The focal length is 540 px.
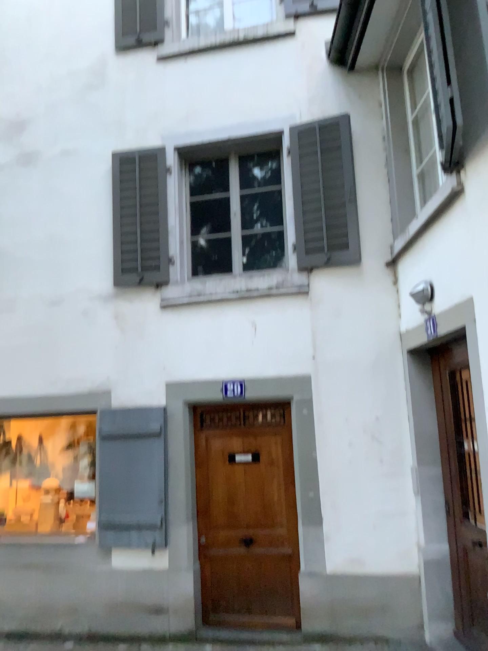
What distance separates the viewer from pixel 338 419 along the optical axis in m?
4.63

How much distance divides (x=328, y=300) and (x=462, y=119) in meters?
2.02

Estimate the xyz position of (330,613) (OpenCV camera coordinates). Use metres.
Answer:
(0.71, 2.37, 4.39)

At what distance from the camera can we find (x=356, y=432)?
4590 millimetres

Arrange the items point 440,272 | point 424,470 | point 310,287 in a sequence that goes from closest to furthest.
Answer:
point 440,272, point 424,470, point 310,287

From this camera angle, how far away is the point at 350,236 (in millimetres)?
4805

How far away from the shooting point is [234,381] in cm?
486

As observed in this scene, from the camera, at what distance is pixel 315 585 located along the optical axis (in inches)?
177

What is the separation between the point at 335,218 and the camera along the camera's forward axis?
4.84m

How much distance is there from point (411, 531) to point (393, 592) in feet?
1.58

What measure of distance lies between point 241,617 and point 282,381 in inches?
80.2

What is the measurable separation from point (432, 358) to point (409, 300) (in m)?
0.49

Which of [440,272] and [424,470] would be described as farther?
[424,470]

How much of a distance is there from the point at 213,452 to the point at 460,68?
11.8ft

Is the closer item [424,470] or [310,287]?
[424,470]

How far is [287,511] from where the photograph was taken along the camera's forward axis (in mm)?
4762

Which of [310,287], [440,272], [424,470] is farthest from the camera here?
[310,287]

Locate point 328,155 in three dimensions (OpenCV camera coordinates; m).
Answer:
(0.77, -1.48, 4.93)

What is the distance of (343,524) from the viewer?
4.50 m

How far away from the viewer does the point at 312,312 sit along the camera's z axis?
4.80m

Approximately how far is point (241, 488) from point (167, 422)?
89cm

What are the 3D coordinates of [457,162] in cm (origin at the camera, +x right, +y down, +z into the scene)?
(125, -91, 318)
